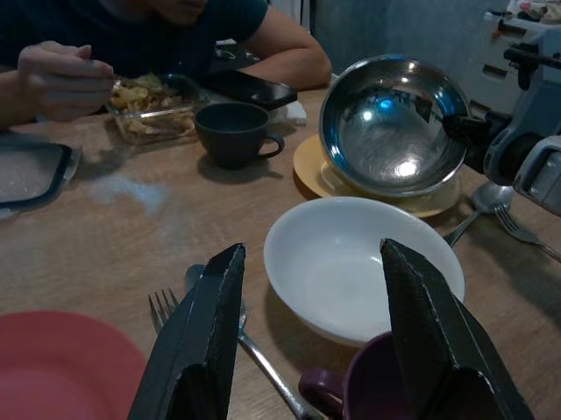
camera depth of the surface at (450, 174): 400 millimetres
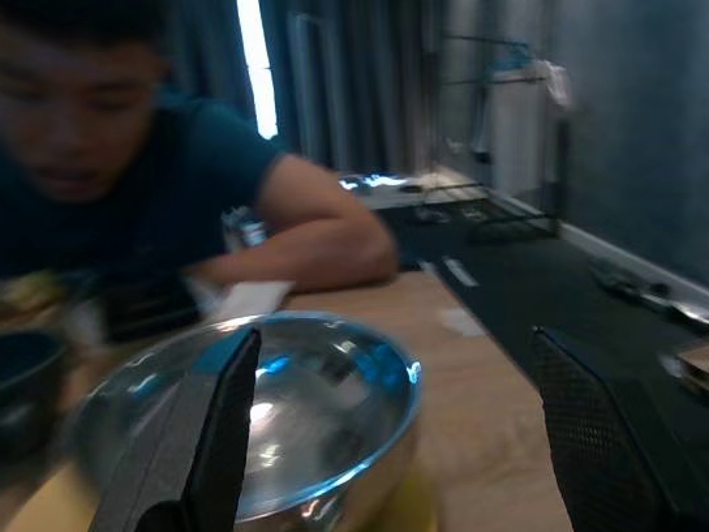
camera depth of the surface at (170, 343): 298 millimetres
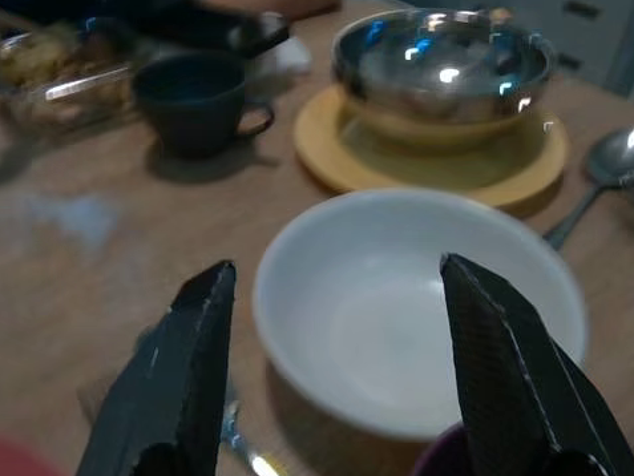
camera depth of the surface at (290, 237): 308 millimetres
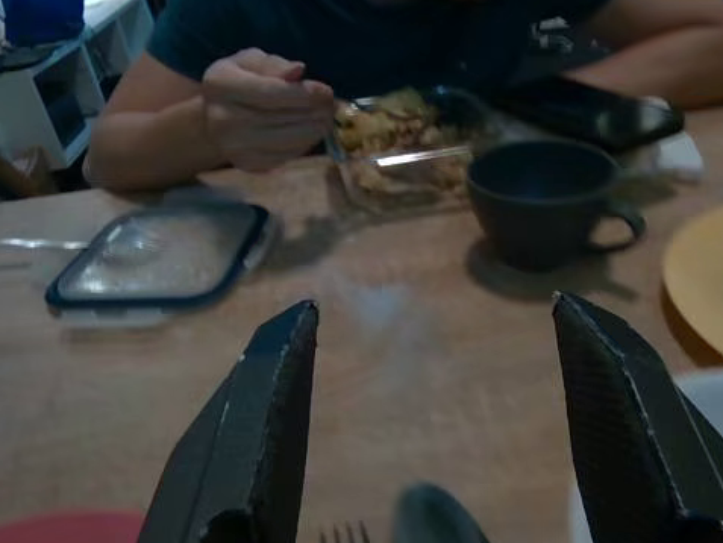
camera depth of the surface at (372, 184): 493 millimetres
